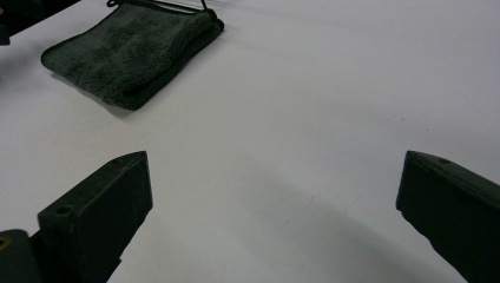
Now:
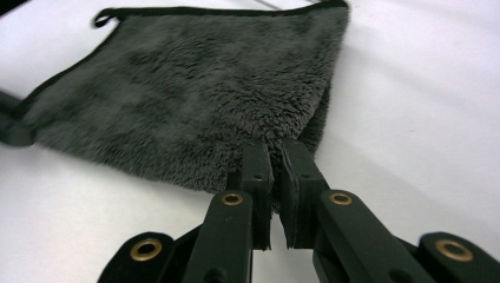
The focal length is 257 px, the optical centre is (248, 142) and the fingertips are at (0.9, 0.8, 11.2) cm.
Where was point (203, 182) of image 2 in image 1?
[114, 98]
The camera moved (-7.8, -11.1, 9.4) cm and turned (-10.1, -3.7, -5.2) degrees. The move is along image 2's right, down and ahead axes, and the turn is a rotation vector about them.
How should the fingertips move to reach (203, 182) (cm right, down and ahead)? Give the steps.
Same point in image 1: (114, 98)
Lens distortion: small
Without the rotation = (114, 98) rotated by (10.1, 3.7, 5.2) degrees = (135, 40)
Disparity in y = 40 − 182 = -142 px
Pixels from centre = 40 − 142 = -102 px
Depth = (focal length × move down − pixels from centre × move ahead) / disparity = (257 × (-11.1) − (-102) × 9.4) / (-142) = (-2852.7 − (-958.8)) / (-142) = -1893.9 / (-142) = 13.3 cm
Right of the camera = (x − centre x) × depth / focal length = (203 − 248) × 13.3 / 257 = -2.3 cm
Down from the camera = (y − centre y) × depth / focal length = (182 − 142) × 13.3 / 257 = 2.1 cm
From the fingertips = (right, down, depth) − fingertips = (-2.3, 2.1, 13.3) − (0.9, 0.8, 11.2) = (-3.2, 1.3, 2.1) cm
Is that point where the fingertips would close? no
